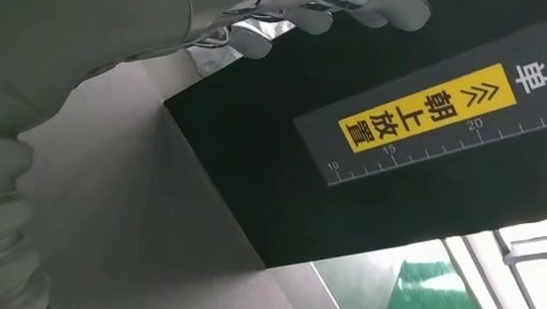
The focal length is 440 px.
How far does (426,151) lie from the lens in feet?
0.75

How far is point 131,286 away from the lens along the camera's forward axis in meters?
0.26

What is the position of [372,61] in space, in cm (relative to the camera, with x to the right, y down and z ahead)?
(5.2, -4.9, 22.2)

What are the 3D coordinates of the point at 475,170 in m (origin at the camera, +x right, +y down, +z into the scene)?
(0.106, 0.008, 0.220)

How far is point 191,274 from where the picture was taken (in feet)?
0.97

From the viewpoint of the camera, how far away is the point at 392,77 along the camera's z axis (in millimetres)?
220

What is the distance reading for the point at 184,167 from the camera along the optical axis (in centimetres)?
31.5

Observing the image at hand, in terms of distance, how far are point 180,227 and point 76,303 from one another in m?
0.08

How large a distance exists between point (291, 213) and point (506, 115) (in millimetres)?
156

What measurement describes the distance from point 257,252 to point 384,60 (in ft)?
0.62

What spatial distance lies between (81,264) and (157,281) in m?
0.05

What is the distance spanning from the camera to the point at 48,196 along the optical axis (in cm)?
24.4

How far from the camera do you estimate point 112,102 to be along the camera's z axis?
0.943 feet

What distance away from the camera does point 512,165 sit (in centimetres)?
20.8

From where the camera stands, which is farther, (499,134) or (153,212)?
(153,212)

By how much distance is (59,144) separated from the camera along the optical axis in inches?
10.05

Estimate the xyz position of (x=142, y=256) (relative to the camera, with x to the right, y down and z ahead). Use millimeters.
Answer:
(-77, 61, 273)

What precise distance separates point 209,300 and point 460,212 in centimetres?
17.1

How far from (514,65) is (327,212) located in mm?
148

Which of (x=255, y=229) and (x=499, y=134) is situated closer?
(x=499, y=134)
